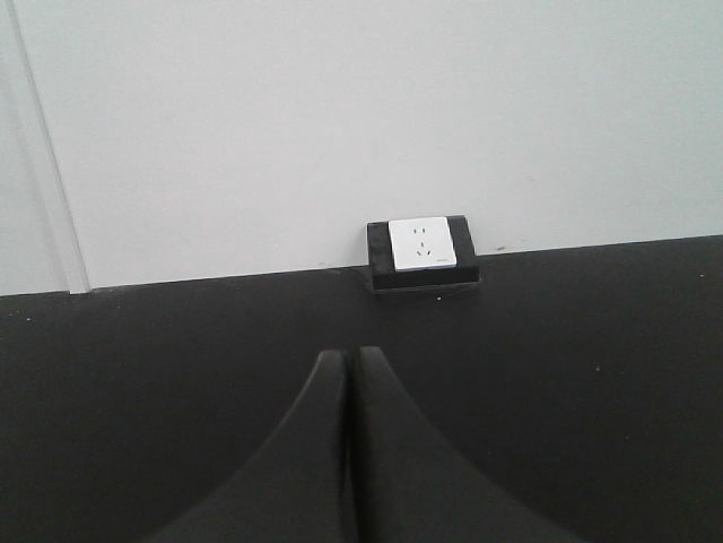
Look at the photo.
How much more distant from the viewpoint is point column 375, row 220 than point column 167, row 497? Answer: 381 mm more distance.
Need the farther of point column 719, row 455 and point column 144, row 268 from the camera. Answer: Farther: point column 144, row 268
Which sits closer to the camera, point column 542, row 474 or point column 680, row 267, in this frame? Answer: Point column 542, row 474 is closer to the camera.
what depth is point column 618, row 72 at Answer: That's 753 mm.
Estimate the true distance between point column 680, row 267 and point column 618, row 72. Answer: Around 276 mm, point to point.
